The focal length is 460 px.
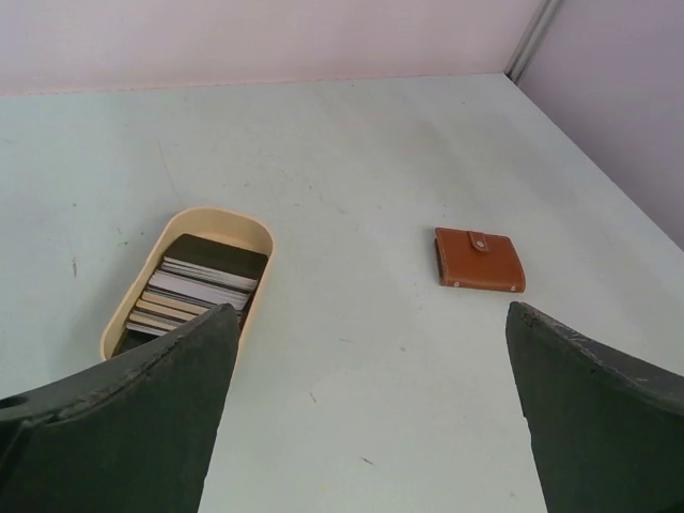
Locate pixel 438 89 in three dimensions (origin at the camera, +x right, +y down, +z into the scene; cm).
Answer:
(17.0, -29.2, 79.0)

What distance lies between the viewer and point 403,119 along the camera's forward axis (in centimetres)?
70.7

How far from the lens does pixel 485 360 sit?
1.547 feet

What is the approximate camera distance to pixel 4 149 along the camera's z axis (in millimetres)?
504

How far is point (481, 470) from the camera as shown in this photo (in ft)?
1.314

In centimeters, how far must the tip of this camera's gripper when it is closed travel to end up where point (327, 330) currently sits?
31.2

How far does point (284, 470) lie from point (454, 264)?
11.06 inches

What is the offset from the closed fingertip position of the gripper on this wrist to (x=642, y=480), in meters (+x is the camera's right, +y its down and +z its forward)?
(0.039, 0.018, -0.079)

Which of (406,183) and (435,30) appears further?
(435,30)

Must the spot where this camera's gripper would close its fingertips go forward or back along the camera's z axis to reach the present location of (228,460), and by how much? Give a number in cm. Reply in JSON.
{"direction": "forward", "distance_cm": 21.7}

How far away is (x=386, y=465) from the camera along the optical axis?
0.387m

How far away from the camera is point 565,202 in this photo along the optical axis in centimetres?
67.3

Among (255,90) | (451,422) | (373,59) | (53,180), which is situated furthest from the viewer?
(373,59)

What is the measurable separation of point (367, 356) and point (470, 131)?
452 millimetres

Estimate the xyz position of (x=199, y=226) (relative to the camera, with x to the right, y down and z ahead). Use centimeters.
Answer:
(-14.1, -3.0, 47.0)

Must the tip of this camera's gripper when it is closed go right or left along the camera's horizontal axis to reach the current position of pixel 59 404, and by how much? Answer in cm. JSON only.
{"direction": "left", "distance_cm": 5.3}

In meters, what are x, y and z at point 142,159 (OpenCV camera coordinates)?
(-0.225, -0.110, 0.538)

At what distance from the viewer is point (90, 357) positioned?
0.392 metres

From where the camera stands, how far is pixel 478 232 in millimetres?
557

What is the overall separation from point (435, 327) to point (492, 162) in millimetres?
330

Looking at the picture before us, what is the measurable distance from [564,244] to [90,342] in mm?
569

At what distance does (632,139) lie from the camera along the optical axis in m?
0.759

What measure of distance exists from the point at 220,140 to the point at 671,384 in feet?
1.883

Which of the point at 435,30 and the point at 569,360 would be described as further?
the point at 435,30

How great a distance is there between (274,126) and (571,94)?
58.3 centimetres

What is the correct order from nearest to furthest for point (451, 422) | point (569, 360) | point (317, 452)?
1. point (569, 360)
2. point (317, 452)
3. point (451, 422)
